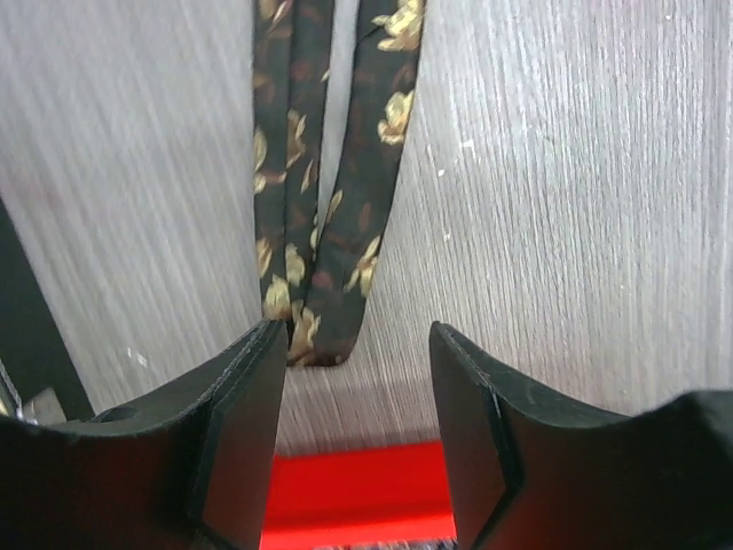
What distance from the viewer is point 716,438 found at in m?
0.035

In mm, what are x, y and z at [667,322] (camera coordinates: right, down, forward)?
(170, 26, 253)

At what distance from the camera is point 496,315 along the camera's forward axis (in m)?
0.258

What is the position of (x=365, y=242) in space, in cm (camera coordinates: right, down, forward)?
(-0.1, -1.9, 23.8)

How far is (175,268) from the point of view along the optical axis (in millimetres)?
260

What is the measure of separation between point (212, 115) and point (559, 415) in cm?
22.3

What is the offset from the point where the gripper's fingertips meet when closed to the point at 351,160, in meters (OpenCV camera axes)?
(-0.005, -0.078, 0.082)

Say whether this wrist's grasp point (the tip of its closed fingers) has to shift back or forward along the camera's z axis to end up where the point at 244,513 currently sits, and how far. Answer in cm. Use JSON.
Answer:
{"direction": "back", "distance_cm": 5.1}

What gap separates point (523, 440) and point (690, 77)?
0.234m

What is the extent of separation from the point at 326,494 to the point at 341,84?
0.217m

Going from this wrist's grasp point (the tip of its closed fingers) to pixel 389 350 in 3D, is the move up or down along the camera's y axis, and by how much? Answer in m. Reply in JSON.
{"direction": "down", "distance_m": 0.025}

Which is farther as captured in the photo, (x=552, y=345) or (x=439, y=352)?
(x=552, y=345)

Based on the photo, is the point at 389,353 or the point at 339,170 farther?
the point at 389,353

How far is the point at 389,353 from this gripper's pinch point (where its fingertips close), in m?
0.124

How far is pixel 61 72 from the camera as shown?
0.754 feet

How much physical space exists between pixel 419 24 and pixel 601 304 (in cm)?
17.7

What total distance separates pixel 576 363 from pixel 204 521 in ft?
0.797

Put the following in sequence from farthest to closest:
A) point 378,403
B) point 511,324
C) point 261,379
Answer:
point 378,403
point 511,324
point 261,379

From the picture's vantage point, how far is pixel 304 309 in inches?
9.42

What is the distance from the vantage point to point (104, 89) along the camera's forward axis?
0.232 metres

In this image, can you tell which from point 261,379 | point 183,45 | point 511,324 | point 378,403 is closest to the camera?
point 261,379

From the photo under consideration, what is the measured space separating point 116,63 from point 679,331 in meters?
0.339

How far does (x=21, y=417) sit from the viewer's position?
0.243 m

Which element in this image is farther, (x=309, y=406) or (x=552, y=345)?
(x=309, y=406)

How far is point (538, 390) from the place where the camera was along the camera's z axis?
0.289ft

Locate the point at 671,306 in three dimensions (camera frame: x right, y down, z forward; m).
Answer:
(0.171, 0.016, 0.250)

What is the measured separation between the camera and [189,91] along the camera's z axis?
230 millimetres
